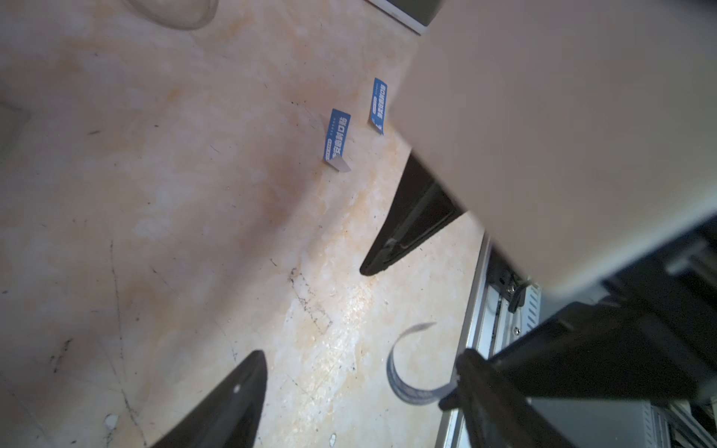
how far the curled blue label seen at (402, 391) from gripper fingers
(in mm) 174
